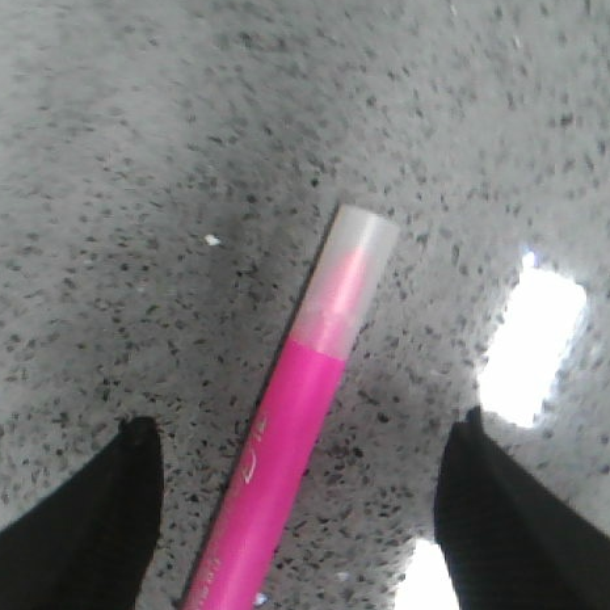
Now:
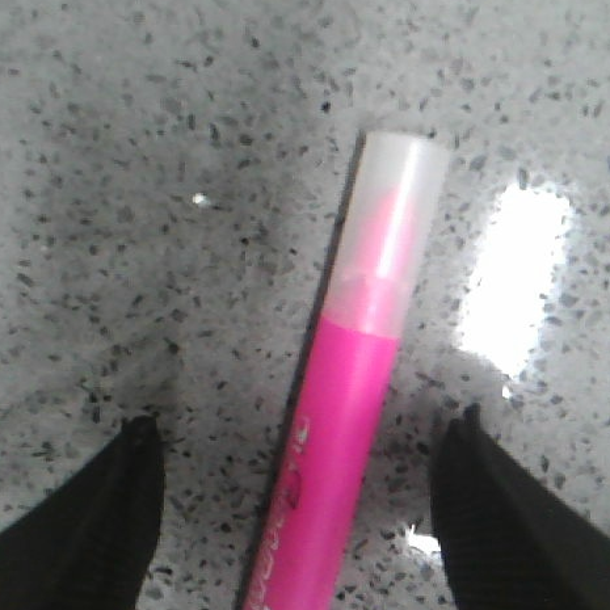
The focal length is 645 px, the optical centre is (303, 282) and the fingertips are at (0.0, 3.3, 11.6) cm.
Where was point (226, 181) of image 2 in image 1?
[232, 227]
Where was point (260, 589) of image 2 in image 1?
[214, 546]
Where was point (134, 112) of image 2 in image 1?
[173, 169]
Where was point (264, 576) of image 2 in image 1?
[218, 535]
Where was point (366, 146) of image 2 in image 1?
[338, 215]
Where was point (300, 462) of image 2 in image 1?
[258, 450]
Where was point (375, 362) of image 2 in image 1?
[323, 377]
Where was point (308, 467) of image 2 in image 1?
[263, 456]
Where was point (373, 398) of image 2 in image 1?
[319, 405]
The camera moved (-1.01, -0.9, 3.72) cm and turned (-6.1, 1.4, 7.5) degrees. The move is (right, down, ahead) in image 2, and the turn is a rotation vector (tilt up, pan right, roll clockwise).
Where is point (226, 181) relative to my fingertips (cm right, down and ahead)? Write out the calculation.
In image 1: (232, 227)
Lens distortion: small
Without the rotation = (232, 227) rotated by (6.1, -1.4, -7.5) degrees = (204, 168)
Disparity in x = 204 - 226 = -22 px
Pixels from centre = 204 - 303 = -99 px
Depth = (focal length * move right - pixels from centre * move ahead) / disparity = (645 * (-1.01) - (-99) * 3.72) / (-22) = (-651.45 - (-368.28)) / (-22) = -283.17 / (-22) = 12.9 cm
Right of the camera = (x - centre x) * depth / focal length = (226 - 303) * 12.9 / 645 = -1.5 cm
Down from the camera = (y - centre y) * depth / focal length = (181 - 282) * 12.9 / 645 = -2.0 cm
From the fingertips = (right, down, depth) - fingertips = (-1.5, -2.0, 12.9) - (0.0, 3.3, 11.6) = (-1.5, -5.3, 1.3) cm
If I closed now, would that point be between the fingertips? no
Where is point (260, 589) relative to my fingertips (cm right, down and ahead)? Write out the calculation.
In image 1: (214, 546)
Lens distortion: small
Without the rotation = (214, 546) rotated by (6.1, -1.4, -7.5) degrees = (231, 480)
Disparity in y = 480 - 589 = -109 px
Pixels from centre = 480 - 282 = 198 px
Depth = (focal length * move down - pixels from centre * move ahead) / disparity = (645 * (-0.9) - 198 * 3.72) / (-109) = (-580.5 - 736.56) / (-109) = -1317.06 / (-109) = 12.1 cm
Right of the camera = (x - centre x) * depth / focal length = (260 - 303) * 12.1 / 645 = -0.8 cm
Down from the camera = (y - centre y) * depth / focal length = (589 - 282) * 12.1 / 645 = 5.8 cm
From the fingertips = (right, down, depth) - fingertips = (-0.8, 5.8, 12.1) - (0.0, 3.3, 11.6) = (-0.8, 2.5, 0.5) cm
If I closed now, would that point be between the fingertips? no
